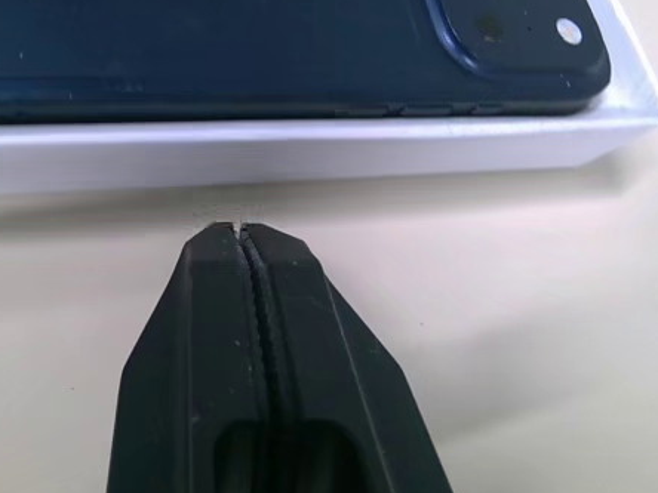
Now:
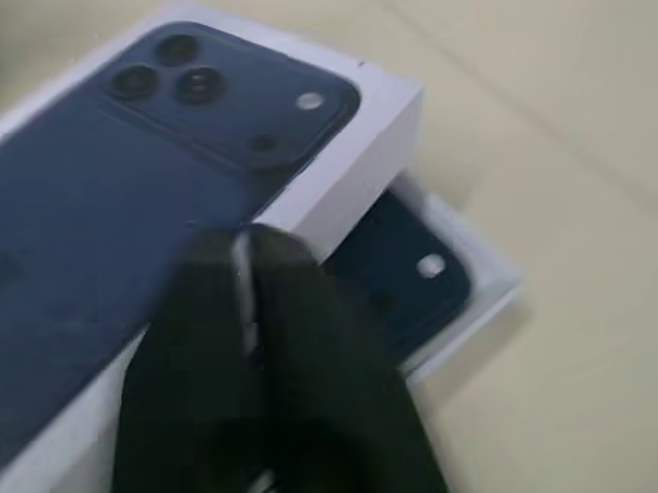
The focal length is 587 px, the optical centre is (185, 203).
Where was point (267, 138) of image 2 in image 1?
moved
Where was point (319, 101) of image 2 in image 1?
moved
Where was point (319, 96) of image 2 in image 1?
moved
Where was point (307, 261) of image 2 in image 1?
on the gripper
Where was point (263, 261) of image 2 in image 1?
on the gripper
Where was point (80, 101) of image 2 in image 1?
out of view
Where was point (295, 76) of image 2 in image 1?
moved
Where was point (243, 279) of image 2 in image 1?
on the gripper
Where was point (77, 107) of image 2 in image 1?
out of view
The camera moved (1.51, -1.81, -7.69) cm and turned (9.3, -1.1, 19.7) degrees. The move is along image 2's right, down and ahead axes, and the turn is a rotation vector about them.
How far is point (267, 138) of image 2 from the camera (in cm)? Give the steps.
Same point in image 1: it moved, so can't triangulate
Estimated depth ~ 13.0 cm
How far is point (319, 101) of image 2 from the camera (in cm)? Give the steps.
Same point in image 1: it moved, so can't triangulate
Estimated depth ~ 13.2 cm
